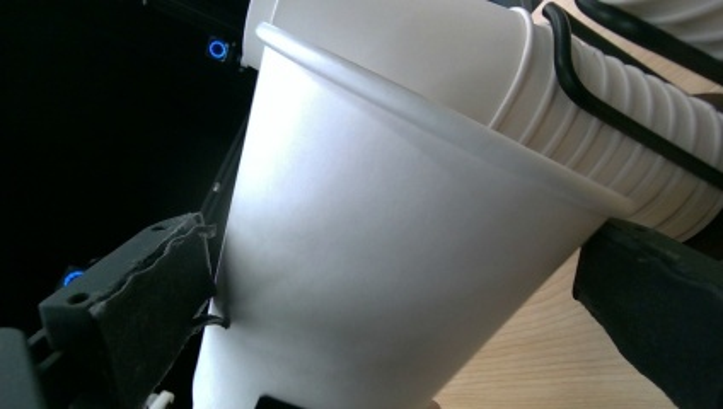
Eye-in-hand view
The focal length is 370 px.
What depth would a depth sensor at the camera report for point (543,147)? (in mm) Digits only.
157
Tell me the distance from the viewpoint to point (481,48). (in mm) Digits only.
147
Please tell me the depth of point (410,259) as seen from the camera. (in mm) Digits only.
64
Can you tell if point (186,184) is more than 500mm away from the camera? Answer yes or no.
yes
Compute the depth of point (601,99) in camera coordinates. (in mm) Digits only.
154
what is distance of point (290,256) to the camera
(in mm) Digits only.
70
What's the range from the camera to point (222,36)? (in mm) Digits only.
1370
